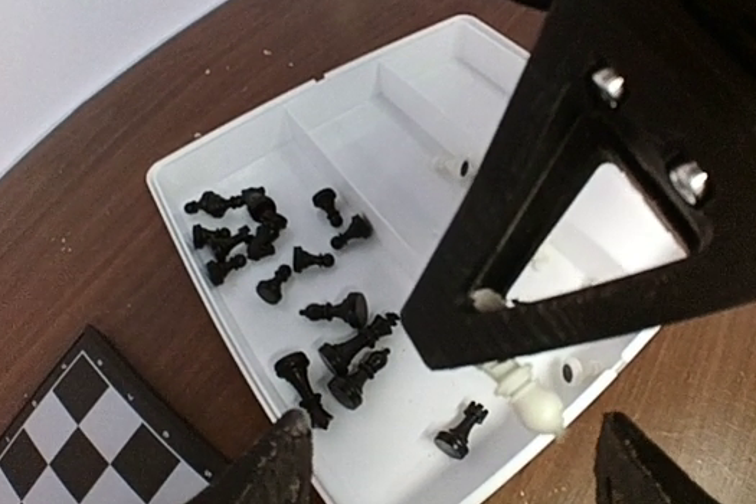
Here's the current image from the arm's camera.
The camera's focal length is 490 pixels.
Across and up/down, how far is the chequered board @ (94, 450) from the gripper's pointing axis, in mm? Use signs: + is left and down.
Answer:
[190, 115]
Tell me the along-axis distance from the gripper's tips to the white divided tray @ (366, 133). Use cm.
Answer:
27.1
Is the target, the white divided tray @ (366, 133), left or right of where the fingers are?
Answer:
left
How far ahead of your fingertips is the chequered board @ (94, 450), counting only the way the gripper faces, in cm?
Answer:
4.4
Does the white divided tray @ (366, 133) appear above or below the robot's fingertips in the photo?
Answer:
above
